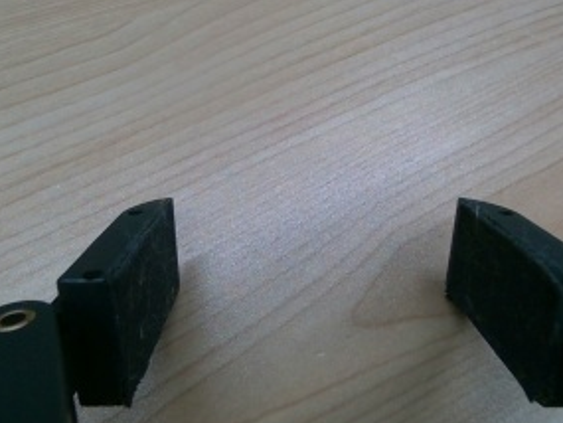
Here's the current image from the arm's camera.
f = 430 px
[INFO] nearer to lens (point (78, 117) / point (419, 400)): point (419, 400)
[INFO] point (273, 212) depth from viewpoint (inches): 5
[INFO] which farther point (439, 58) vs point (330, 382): point (439, 58)
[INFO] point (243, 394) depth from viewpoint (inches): 4
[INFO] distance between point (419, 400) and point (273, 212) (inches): 2
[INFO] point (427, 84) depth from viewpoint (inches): 6
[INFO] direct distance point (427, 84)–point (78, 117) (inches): 4
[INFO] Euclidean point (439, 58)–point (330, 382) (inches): 4
